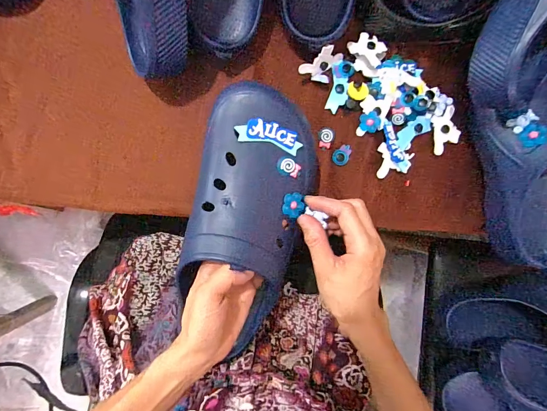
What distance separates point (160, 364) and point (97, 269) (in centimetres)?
33.8

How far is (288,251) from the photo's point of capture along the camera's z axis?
342mm

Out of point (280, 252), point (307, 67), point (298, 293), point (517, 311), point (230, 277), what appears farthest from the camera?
point (517, 311)

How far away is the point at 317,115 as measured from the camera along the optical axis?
1.306 ft

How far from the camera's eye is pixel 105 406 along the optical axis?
300 millimetres

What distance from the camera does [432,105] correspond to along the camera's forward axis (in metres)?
0.408

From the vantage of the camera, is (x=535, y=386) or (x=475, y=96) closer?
(x=475, y=96)

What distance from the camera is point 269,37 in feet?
1.262

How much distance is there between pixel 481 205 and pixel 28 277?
1.147m

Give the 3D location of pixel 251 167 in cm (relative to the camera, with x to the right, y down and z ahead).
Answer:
(-2.1, -3.5, 31.3)

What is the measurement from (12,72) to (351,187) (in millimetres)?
402

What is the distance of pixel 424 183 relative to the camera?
0.412 metres

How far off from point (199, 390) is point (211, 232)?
16.0 cm

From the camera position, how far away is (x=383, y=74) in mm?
388

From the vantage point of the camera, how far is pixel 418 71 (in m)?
0.399

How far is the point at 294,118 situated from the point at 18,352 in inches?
43.76

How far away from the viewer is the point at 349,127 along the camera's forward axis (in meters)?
0.403

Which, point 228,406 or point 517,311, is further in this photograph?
point 517,311

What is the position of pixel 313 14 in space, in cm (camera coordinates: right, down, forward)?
(4.3, -20.9, 36.3)

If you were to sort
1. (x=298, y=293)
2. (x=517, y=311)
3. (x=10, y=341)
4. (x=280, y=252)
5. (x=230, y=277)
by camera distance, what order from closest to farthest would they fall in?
1. (x=230, y=277)
2. (x=280, y=252)
3. (x=298, y=293)
4. (x=517, y=311)
5. (x=10, y=341)

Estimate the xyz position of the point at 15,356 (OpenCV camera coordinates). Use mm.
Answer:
(-743, 435, 958)

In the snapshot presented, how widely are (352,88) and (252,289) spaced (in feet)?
0.849

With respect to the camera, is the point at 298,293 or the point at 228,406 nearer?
the point at 228,406
